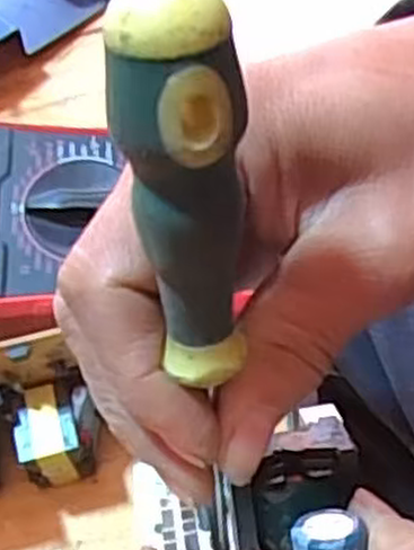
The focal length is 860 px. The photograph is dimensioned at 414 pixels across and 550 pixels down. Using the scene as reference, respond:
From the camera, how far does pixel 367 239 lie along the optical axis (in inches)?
7.32

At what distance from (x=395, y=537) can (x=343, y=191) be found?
8.1cm

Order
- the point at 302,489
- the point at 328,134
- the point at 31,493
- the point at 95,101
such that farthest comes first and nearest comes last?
the point at 95,101
the point at 31,493
the point at 302,489
the point at 328,134

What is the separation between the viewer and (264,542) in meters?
0.233

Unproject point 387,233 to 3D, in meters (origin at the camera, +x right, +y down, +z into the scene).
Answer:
(0.039, -0.009, 0.185)

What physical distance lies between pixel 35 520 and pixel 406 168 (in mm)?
202

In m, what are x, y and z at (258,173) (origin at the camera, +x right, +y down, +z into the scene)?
(0.011, -0.022, 0.186)

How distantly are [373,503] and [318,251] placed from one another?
0.071 m

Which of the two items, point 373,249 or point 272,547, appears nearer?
point 373,249

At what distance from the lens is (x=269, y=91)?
0.185m

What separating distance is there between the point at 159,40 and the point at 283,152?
0.175 ft

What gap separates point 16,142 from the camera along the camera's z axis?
1.114 ft

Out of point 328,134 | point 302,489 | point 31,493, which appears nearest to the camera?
point 328,134

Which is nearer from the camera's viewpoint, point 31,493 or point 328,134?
point 328,134

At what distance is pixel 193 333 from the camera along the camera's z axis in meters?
0.179

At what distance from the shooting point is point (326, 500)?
0.225 metres

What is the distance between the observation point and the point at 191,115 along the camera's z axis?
5.67 inches

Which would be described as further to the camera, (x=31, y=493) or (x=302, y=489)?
(x=31, y=493)

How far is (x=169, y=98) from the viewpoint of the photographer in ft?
0.466

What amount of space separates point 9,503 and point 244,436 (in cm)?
15.3

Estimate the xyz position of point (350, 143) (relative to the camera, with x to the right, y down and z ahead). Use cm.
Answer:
(3.1, -2.8, 18.5)

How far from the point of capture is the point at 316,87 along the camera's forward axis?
18.7cm

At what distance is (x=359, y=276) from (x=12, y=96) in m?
0.267
